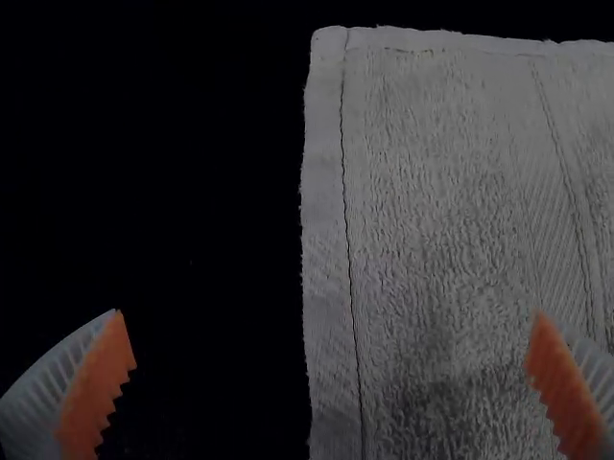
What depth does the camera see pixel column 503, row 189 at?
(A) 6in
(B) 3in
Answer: A
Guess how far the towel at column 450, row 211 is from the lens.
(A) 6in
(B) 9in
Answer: A
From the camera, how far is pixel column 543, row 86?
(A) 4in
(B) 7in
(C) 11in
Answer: B
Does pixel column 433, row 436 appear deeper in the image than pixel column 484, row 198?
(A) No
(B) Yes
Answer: A
